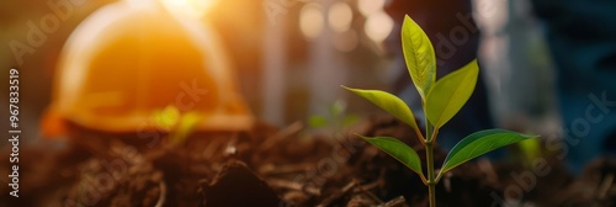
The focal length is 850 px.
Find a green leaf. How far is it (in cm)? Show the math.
Location: (481, 146)
Opposite edges: (442, 164), (537, 136)
Size in pixels = √((537 − 442)² + (164 − 136)²) = 99 px
True size ≈ 6.0 cm
Distance from the camera = focal length × true size ÷ size in pixels = 850 × 6.0 ÷ 99 = 51.5 cm
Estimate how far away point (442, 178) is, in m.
0.64
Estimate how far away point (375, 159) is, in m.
0.64
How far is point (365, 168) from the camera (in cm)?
64.0
